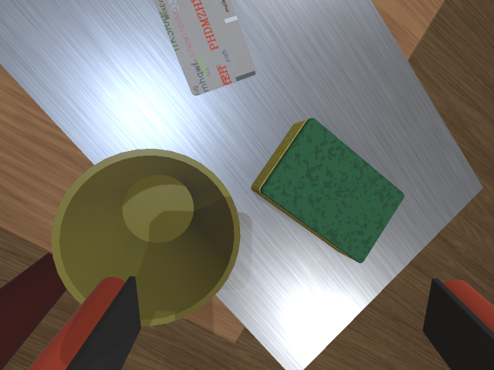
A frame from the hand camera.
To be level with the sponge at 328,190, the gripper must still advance 13.2 cm.
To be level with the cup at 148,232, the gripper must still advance 11.9 cm.
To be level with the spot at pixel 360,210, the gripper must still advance 13.6 cm.
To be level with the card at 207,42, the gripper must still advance 16.2 cm.
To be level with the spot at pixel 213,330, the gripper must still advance 11.9 cm.
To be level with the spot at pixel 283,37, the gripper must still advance 18.0 cm.
